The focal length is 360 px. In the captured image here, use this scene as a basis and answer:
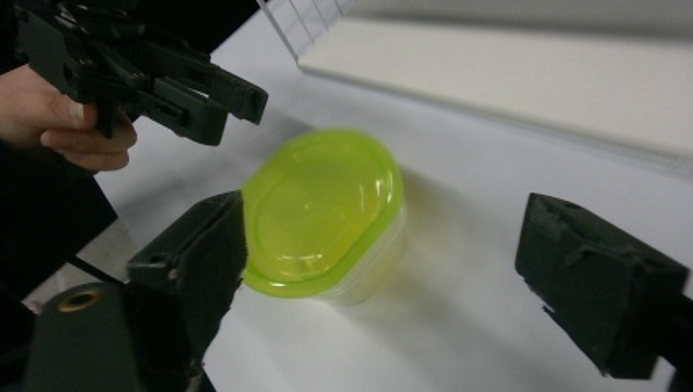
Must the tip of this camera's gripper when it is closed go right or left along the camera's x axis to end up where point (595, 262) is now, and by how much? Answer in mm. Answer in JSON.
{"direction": "right", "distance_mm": 39}

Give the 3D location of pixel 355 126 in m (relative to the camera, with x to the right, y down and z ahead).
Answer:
(0.009, -0.061, 0.307)

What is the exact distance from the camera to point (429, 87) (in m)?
0.28

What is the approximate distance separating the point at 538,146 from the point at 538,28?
103mm

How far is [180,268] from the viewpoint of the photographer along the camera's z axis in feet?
0.21

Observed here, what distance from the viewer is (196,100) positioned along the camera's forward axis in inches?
7.09

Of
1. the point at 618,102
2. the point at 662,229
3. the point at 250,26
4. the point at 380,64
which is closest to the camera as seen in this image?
the point at 662,229

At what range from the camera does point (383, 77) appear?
308 millimetres

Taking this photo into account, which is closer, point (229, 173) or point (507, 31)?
point (507, 31)

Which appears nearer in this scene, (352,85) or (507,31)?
(507,31)

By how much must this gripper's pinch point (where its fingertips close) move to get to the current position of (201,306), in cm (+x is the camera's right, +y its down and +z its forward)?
(-3.7, 1.3, -4.3)

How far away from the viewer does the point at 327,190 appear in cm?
20.3

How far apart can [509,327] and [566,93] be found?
0.15 metres

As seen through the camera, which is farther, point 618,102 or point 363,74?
point 363,74

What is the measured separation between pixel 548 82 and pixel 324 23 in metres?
0.29

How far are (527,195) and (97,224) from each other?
4.787 ft

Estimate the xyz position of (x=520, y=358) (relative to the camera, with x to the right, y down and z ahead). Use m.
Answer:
(0.083, 0.076, 0.166)

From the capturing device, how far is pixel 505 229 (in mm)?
203

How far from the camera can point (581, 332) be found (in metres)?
0.07

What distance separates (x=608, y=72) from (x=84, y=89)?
0.973 feet

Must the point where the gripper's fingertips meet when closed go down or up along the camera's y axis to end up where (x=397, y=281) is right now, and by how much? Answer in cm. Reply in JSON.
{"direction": "down", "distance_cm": 4.3}

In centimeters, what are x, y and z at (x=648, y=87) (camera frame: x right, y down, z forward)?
(17.2, -6.2, 20.0)

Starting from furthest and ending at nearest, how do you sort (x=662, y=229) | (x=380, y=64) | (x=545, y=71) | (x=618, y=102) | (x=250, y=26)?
(x=250, y=26)
(x=380, y=64)
(x=545, y=71)
(x=618, y=102)
(x=662, y=229)

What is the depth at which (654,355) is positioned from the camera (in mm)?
64

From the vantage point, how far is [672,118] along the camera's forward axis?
0.18m

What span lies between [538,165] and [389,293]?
0.393 ft

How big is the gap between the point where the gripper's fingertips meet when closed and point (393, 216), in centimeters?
6.4
